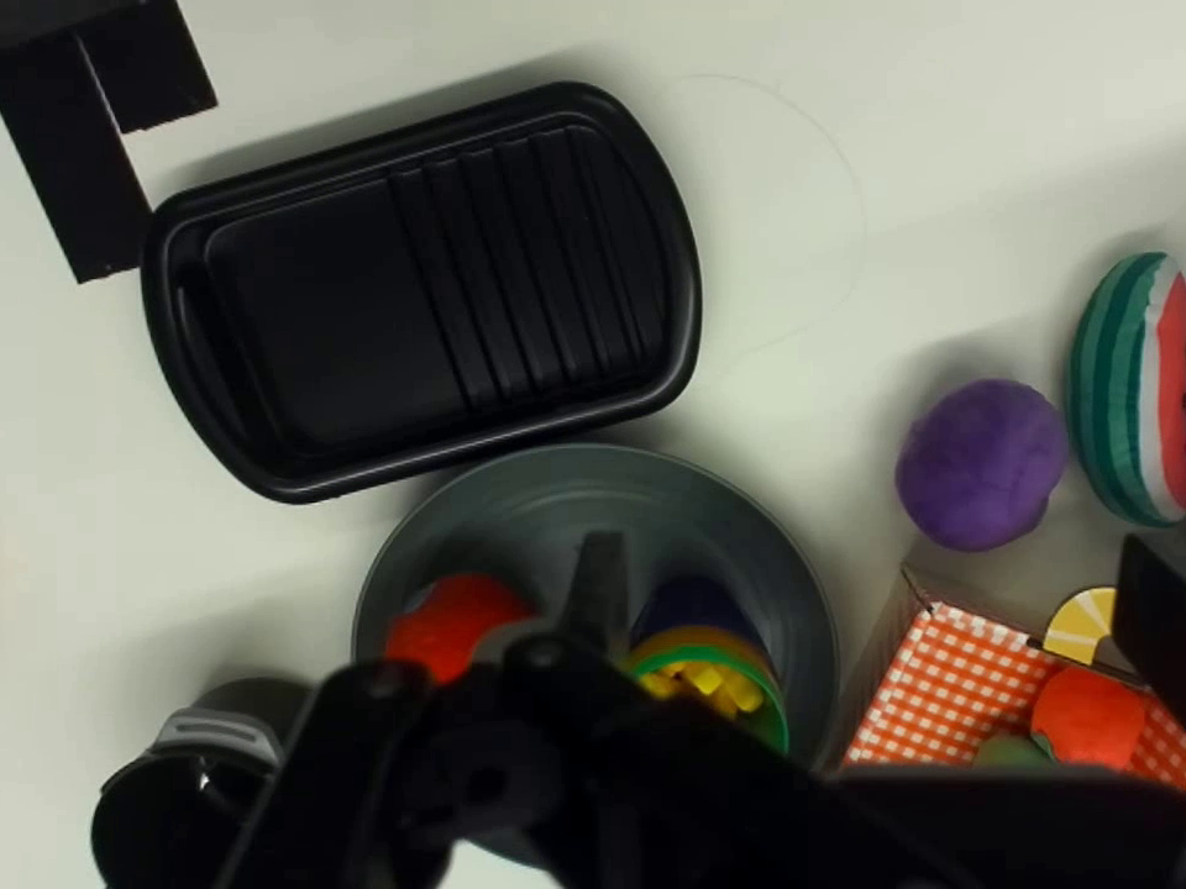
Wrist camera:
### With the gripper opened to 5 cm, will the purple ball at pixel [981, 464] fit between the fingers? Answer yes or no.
no

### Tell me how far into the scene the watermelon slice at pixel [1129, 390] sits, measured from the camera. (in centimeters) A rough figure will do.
about 41 cm

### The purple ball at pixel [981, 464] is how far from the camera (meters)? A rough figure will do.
about 0.41 m

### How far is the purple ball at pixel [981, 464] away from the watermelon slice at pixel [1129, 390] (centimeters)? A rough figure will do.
about 8 cm

